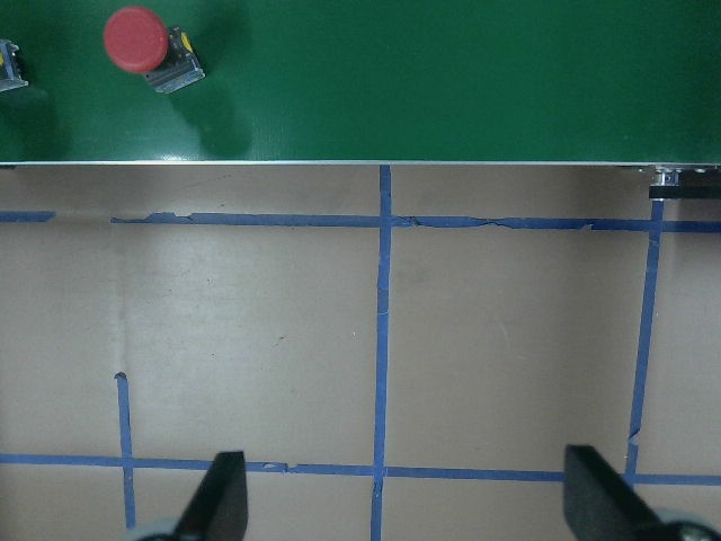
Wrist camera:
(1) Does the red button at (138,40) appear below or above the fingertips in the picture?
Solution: Above.
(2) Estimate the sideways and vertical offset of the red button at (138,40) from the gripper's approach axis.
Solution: 6.1 in left, 7.2 in up.
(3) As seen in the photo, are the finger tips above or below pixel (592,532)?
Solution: Above.
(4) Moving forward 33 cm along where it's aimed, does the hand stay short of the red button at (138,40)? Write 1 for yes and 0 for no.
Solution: 0
